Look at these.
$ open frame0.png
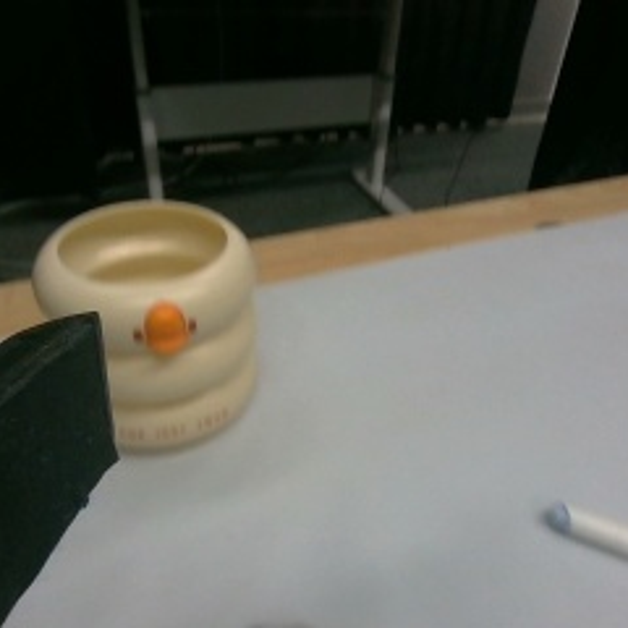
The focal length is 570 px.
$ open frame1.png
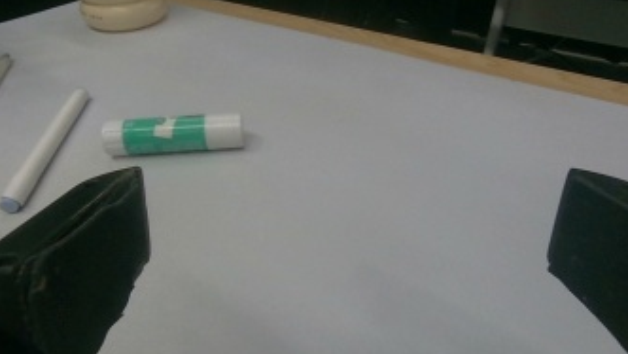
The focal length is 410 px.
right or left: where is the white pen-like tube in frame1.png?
Left.
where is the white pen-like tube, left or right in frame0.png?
Right.
